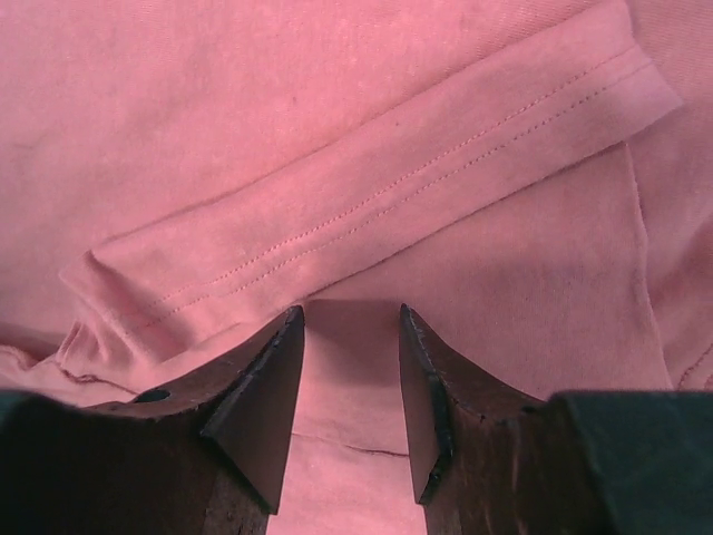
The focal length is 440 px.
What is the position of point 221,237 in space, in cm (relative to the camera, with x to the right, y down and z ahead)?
(-5.1, -1.0, 15.4)

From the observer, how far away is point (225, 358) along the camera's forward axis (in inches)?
3.94

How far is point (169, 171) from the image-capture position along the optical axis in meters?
0.151

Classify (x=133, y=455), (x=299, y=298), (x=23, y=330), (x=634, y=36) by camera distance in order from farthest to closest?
(x=23, y=330) → (x=299, y=298) → (x=634, y=36) → (x=133, y=455)

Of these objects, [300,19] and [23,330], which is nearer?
[300,19]

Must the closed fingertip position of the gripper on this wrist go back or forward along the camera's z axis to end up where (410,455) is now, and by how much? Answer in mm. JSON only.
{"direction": "back", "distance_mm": 37}

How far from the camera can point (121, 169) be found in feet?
0.504

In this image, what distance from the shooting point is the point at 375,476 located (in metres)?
0.174

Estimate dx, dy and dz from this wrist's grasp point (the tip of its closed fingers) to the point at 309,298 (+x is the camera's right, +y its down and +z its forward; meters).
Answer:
(-0.015, -0.007, 0.008)

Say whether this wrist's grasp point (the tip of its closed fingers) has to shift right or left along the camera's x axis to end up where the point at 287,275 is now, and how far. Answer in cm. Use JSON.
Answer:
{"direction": "left", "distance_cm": 2.2}

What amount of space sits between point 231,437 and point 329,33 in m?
0.116

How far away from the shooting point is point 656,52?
12.3 centimetres

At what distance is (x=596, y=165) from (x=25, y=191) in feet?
0.654

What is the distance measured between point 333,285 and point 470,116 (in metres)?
0.071

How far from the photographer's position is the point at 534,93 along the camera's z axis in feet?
0.424

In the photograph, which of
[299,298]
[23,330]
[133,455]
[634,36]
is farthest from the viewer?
[23,330]

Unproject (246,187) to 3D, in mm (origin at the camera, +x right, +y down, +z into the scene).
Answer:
(-40, -26, 148)

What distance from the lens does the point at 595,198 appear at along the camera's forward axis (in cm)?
13.5

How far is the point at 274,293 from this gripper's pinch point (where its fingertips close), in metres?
0.030

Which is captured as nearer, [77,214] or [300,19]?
[300,19]

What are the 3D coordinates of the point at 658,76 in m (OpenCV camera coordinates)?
(0.084, -0.054, 0.124)

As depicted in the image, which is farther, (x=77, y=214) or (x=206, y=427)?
(x=77, y=214)

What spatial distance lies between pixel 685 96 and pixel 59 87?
199 mm

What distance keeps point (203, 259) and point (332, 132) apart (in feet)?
0.214

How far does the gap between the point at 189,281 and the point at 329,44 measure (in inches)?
3.77

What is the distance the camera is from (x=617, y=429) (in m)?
0.032

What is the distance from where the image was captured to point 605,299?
0.143 metres
